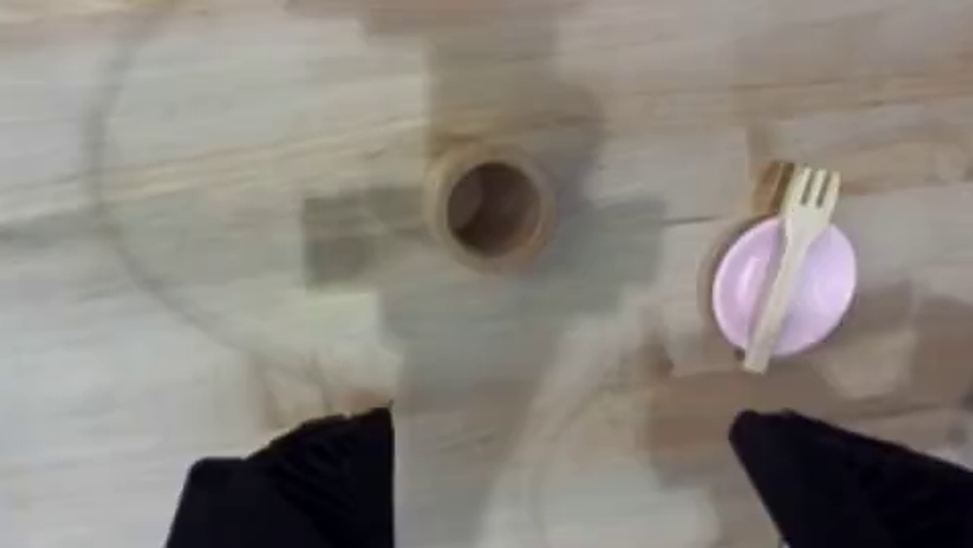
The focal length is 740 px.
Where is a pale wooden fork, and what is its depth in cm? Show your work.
Position in the image: (817, 184)
Edge pixels: (753, 372), (820, 169)
Size in pixels = sqrt((820 - 753)**2 + (372 - 169)**2) = 214 px
Actual size ~ 11.2 cm
Distance = focal length * actual size / size in pixels = 740 * 11.2 / 214 = 38.7 cm
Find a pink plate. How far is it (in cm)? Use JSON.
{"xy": [825, 286], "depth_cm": 41.2}
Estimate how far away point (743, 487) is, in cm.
46.2
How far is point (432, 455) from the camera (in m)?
0.44
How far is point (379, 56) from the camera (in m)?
0.37
